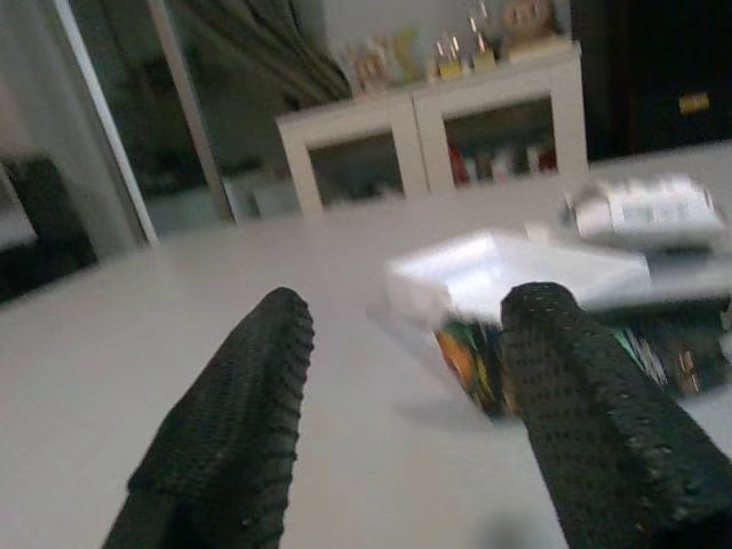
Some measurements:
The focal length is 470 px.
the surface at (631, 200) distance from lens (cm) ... 29.5
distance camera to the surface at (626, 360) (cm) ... 6.8
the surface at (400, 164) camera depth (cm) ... 109.6
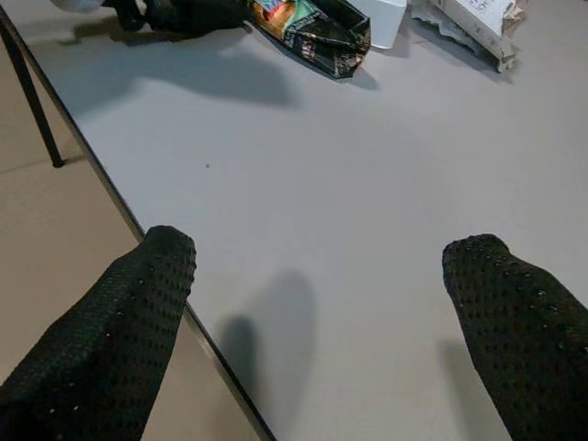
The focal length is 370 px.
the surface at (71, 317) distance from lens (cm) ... 6.1
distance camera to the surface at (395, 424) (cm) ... 11.8
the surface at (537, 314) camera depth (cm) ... 6.4
